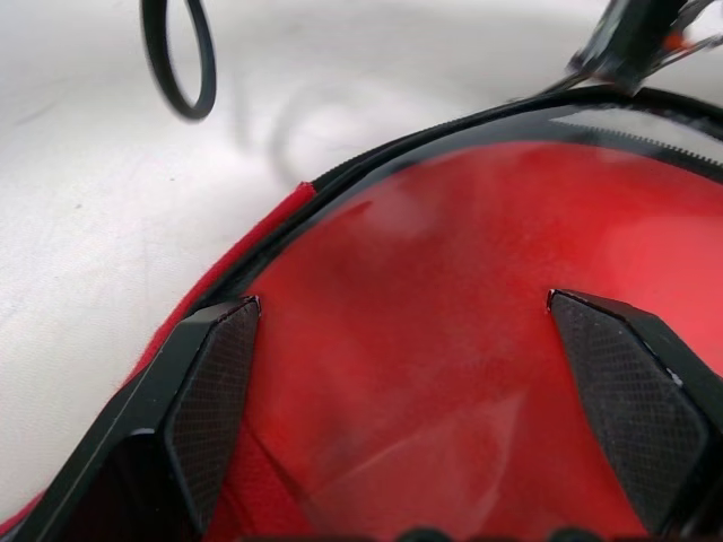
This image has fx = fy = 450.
Is the spot at pixel column 410, row 143 further away from the camera than the spot at pixel column 480, row 497? yes
Quick one: depth of the spot at pixel column 426, row 344? ~9.8cm
Along the viewing direction, how far away is the spot at pixel column 366, row 474? ~8.5cm
What's the depth to the spot at pixel column 393, row 290? ~10.4cm
Distance from the spot at pixel column 410, row 143 to the spot at pixel column 393, row 290? ~4.5cm
Give me the direct distance from the spot at pixel column 380, row 376 to the spot at pixel column 366, row 474. ~1.9cm
